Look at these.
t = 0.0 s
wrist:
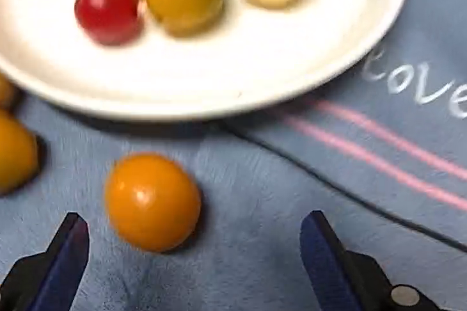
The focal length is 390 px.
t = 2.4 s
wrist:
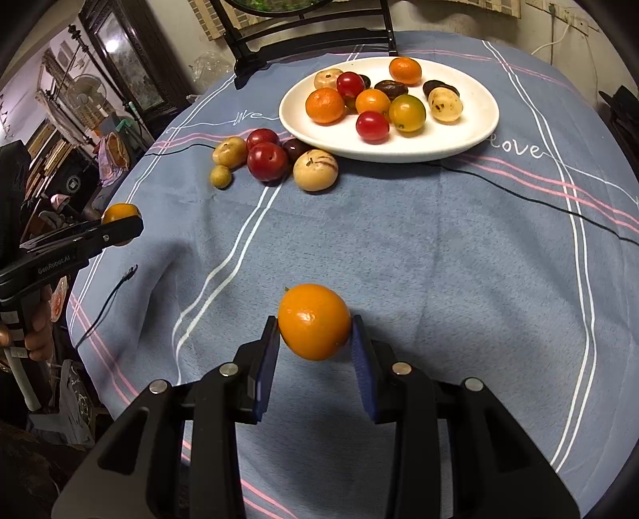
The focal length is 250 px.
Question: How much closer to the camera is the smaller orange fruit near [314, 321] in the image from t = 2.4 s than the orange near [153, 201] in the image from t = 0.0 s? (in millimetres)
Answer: 31 millimetres.

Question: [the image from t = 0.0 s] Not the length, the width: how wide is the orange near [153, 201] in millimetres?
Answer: 37 millimetres.

